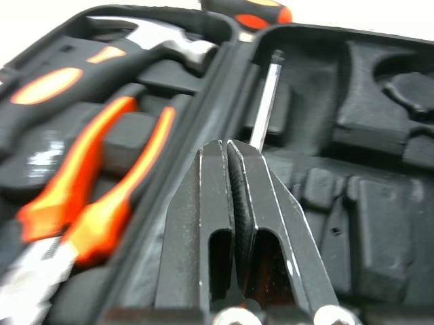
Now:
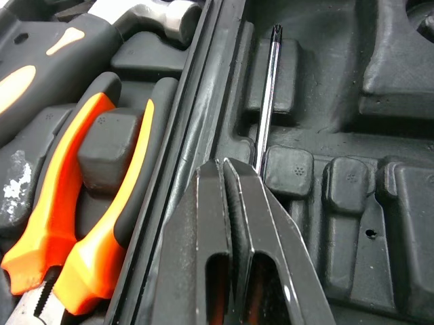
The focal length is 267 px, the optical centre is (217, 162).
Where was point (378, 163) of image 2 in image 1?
[343, 179]
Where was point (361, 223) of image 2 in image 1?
[327, 218]
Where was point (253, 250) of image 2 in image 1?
moved
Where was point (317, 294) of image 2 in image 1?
on the gripper
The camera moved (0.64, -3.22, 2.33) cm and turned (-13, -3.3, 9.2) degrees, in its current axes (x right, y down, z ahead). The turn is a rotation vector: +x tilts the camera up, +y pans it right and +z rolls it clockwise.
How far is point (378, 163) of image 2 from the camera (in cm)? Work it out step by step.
Same point in image 1: (343, 179)
Lens distortion: small
Corrected for the turn = (343, 179) rotated by (13, 3.3, -9.2) degrees = (361, 95)
Parallax in y = 95 - 163 = -68 px
Pixels from centre = 95 - 162 = -67 px
Depth = (focal length × move down - pixels from centre × move ahead) / parallax = (267 × (-3.22) - (-67) × 2.33) / (-68) = (-859.74 - (-156.11)) / (-68) = -703.63 / (-68) = 10.3 cm
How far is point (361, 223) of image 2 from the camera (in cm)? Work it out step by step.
Same point in image 1: (327, 218)
Lens distortion: small
Corrected for the turn = (327, 218) rotated by (13, 3.3, -9.2) degrees = (347, 138)
Parallax in y = 138 - 223 = -85 px
Pixels from centre = 138 - 162 = -24 px
Depth = (focal length × move down - pixels from centre × move ahead) / parallax = (267 × (-3.22) - (-24) × 2.33) / (-85) = (-859.74 - (-55.92)) / (-85) = -803.82 / (-85) = 9.5 cm
